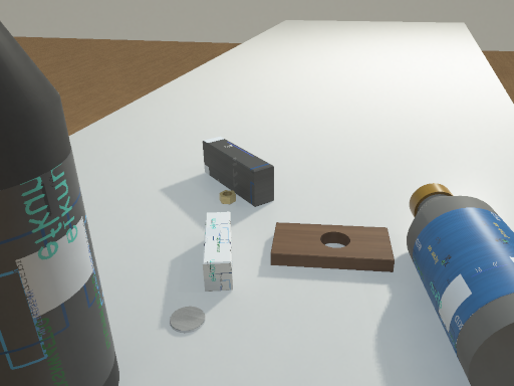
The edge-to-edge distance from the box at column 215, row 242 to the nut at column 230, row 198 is 5.1 centimeters.
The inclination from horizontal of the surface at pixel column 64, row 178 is 90 deg.
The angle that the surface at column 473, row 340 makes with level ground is 70 deg.
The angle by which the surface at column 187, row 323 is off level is 0 deg.
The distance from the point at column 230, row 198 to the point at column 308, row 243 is 9.7 centimeters.
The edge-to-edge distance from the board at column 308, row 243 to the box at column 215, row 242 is 2.6 centimeters.
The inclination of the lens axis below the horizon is 27 deg.
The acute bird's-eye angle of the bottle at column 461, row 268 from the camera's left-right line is 89 deg.
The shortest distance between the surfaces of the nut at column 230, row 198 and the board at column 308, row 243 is 6.0 centimeters.
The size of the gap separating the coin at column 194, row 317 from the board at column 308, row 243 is 6.2 centimeters.
